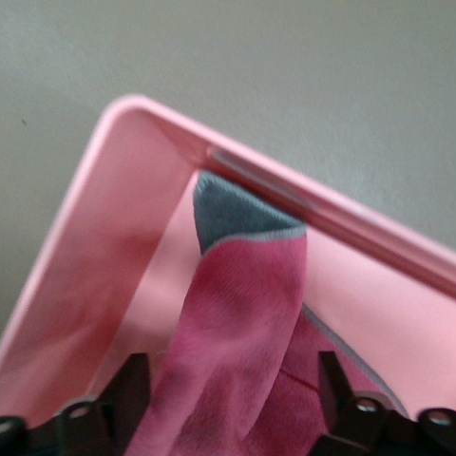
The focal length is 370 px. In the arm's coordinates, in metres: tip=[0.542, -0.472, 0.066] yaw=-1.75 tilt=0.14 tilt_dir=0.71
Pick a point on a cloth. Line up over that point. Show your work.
Cloth: at (236, 380)
Spot straight below the gripper: (241, 345)
Error right in the picture: about -0.003 m
Error up in the picture: about -0.017 m
Picture right, in the arm's axes = (cos(yaw), sin(yaw)) = (cos(-1.75), sin(-1.75)) = (-0.178, -0.984)
Picture up, in the arm's axes = (-sin(yaw), cos(yaw)) = (0.984, -0.178)
Move = error right * picture right + error up * picture up = -0.003 * (-0.178, -0.984) + (-0.017) * (0.984, -0.178) = (-0.016, 0.006) m
Target = tip + move = (0.542, -0.472) + (-0.016, 0.006) = (0.526, -0.466) m
Length of the move = sqrt((-0.016)^2 + 0.006^2) = 0.017 m
Lined up already (within 0.02 m)? 0.017 < 0.02, so yes
